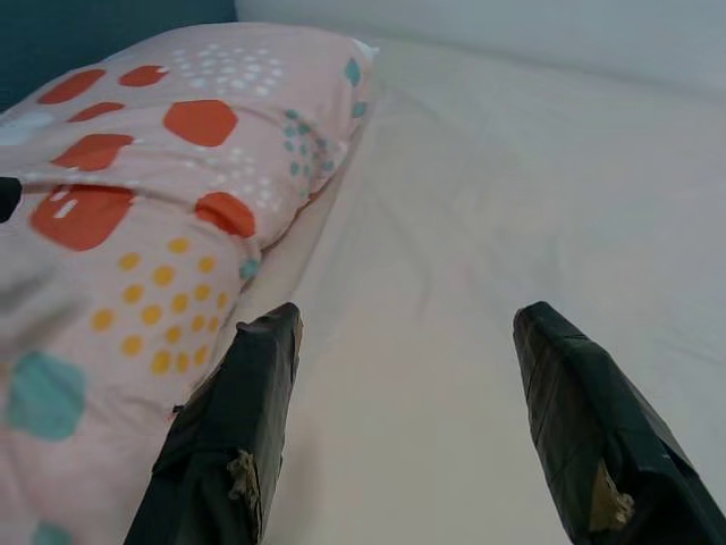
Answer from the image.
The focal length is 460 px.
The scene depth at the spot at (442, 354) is 0.43 metres.
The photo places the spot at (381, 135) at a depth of 0.67 metres.
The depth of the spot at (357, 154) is 0.64 metres.
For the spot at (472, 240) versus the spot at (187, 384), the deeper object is the spot at (472, 240).
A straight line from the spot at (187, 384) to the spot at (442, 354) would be 0.22 metres long.
